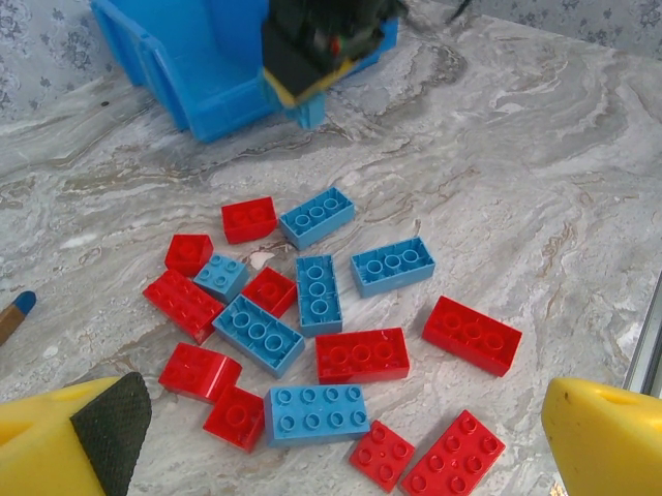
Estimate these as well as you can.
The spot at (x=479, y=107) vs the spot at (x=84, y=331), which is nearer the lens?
spot at (x=84, y=331)
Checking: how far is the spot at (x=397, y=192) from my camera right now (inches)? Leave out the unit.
16.3
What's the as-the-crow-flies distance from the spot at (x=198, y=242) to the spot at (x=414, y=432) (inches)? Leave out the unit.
9.1
